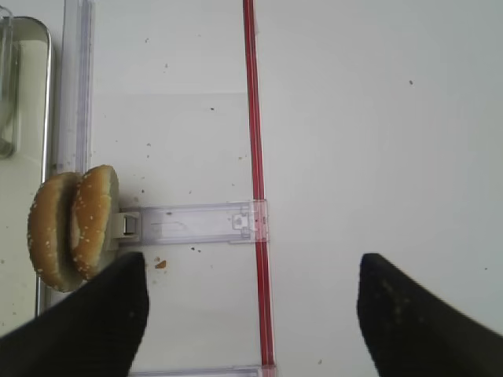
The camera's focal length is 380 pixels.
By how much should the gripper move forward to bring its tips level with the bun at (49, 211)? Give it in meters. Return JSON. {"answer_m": 0.132}
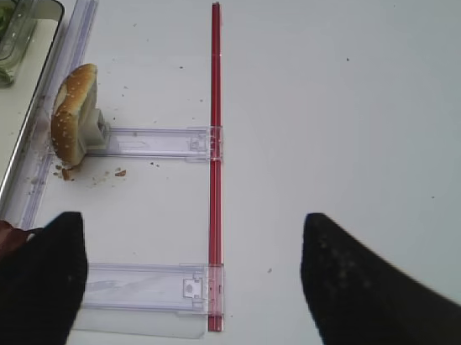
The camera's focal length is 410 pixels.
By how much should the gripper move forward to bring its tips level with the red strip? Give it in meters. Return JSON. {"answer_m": 0.220}
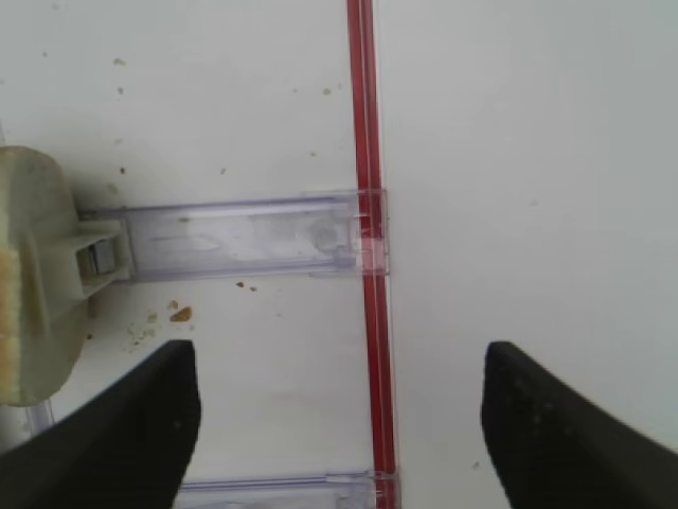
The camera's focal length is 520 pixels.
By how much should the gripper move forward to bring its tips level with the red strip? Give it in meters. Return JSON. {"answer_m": 0.130}
